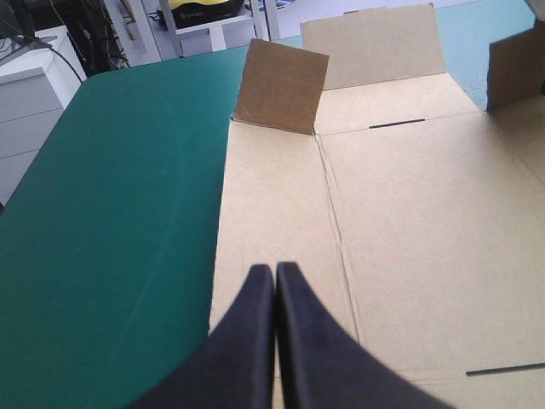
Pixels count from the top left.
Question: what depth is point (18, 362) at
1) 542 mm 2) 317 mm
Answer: 2) 317 mm

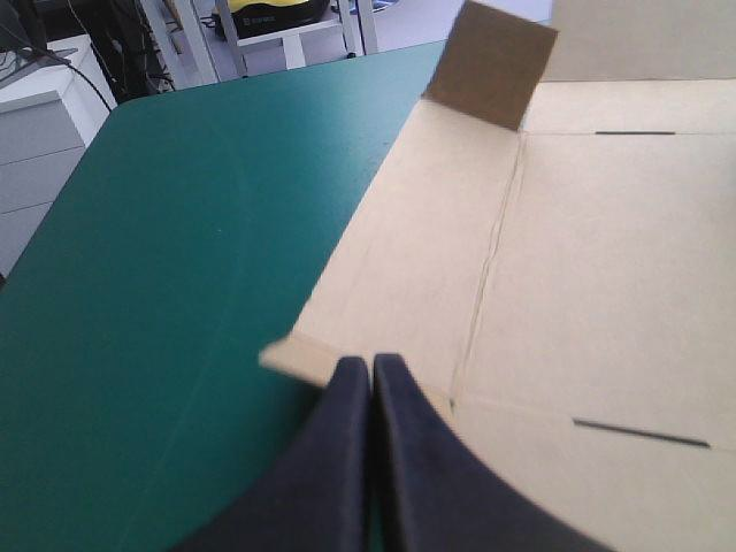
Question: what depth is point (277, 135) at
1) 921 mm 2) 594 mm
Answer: 2) 594 mm

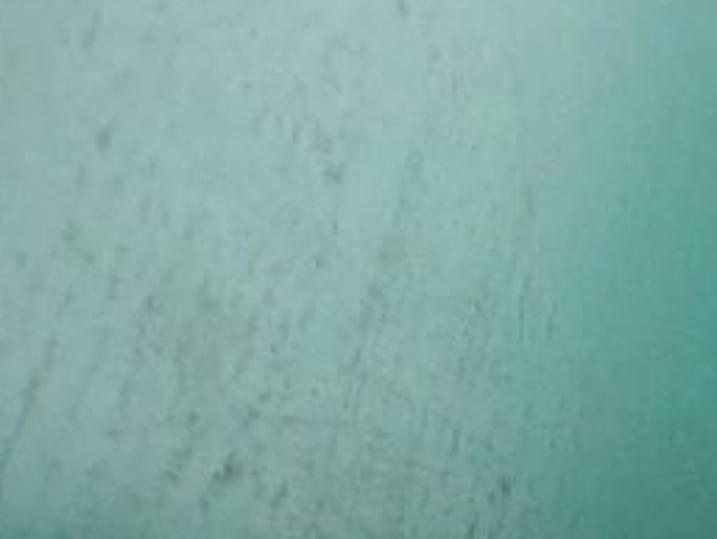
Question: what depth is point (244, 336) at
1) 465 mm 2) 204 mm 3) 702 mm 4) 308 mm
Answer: 4) 308 mm

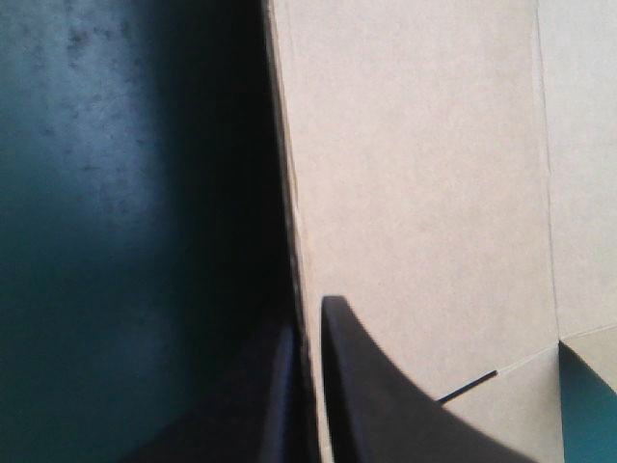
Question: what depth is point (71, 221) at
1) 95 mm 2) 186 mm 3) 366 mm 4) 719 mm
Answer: 2) 186 mm

